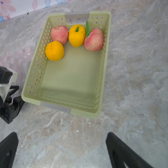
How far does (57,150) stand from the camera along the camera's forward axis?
10.72 inches

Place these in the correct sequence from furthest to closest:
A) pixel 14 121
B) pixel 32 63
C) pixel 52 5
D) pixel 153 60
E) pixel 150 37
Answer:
pixel 52 5
pixel 150 37
pixel 153 60
pixel 14 121
pixel 32 63

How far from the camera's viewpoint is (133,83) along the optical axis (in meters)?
0.337

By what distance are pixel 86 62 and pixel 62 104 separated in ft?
0.553

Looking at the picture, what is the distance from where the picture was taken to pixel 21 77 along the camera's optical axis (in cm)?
34.0

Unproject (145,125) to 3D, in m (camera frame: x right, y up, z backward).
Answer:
(0.160, -0.106, -0.302)

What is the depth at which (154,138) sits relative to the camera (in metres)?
0.293

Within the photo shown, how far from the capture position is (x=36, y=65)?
0.283 metres

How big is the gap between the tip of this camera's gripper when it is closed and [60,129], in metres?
0.222

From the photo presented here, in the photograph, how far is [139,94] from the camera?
0.327 metres

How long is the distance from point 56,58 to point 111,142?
0.296 metres

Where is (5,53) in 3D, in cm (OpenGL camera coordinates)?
(-37.2, 13.7, -37.9)

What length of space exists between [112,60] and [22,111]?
36.5cm

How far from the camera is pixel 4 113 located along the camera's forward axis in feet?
0.734

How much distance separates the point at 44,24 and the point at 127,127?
39.8cm

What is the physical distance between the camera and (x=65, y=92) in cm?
32.3

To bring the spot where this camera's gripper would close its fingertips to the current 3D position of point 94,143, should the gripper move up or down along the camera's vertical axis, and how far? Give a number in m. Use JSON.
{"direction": "down", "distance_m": 0.108}

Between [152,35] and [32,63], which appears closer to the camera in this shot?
[32,63]

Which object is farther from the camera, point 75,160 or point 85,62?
point 85,62

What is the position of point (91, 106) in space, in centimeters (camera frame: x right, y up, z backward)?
(1.9, -6.5, -31.1)

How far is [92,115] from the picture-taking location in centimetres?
22.4

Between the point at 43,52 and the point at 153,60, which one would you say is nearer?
the point at 43,52

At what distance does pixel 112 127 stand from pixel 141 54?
0.247 m

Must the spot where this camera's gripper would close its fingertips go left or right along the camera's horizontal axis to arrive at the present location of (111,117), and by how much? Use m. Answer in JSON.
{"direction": "right", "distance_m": 0.098}

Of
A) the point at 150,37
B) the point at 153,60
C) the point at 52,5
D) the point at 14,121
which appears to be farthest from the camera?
the point at 52,5

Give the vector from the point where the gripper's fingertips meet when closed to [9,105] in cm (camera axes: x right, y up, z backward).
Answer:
(-18.5, -0.6, -12.9)

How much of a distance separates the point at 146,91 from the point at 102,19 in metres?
0.247
